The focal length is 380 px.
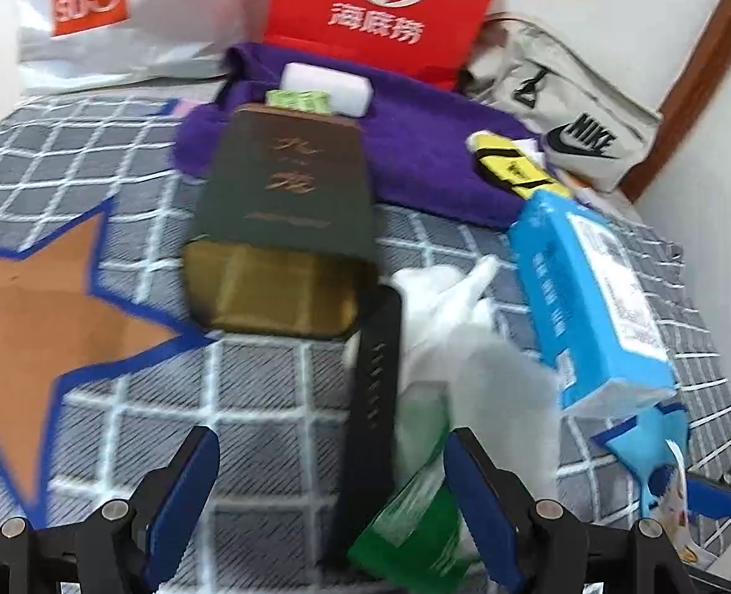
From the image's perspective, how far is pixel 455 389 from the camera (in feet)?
0.559

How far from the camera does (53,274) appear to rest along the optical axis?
0.155 metres

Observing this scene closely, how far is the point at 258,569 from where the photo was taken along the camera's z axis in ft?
0.373

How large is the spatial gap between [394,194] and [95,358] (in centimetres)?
21.2

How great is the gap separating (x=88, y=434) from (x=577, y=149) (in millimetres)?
581

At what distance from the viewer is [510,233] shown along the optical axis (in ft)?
0.954

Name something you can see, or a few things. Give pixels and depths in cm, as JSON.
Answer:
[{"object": "green packet", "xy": [413, 530], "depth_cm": 12.4}, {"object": "blue tissue pack", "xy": [586, 288], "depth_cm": 20.3}, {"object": "dark green tin", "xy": [282, 238], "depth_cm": 13.6}, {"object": "purple towel", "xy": [418, 150], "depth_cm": 33.5}, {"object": "black strap", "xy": [372, 399], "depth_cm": 15.5}, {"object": "yellow packet", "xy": [512, 169], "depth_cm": 33.5}]

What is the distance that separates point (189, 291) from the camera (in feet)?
0.494

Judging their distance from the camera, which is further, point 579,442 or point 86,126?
point 86,126

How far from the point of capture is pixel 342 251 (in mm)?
142

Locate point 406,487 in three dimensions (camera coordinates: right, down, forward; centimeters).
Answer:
(1.7, 7.3, 13.5)

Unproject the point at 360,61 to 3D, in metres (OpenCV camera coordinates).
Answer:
(0.000, -0.263, 0.368)

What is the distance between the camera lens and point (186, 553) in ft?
0.354

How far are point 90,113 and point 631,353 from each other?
0.442 m

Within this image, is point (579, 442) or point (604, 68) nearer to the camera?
point (579, 442)

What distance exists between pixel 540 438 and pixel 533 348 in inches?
2.73

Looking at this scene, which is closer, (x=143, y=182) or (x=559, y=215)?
(x=143, y=182)

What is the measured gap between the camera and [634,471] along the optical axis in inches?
7.87
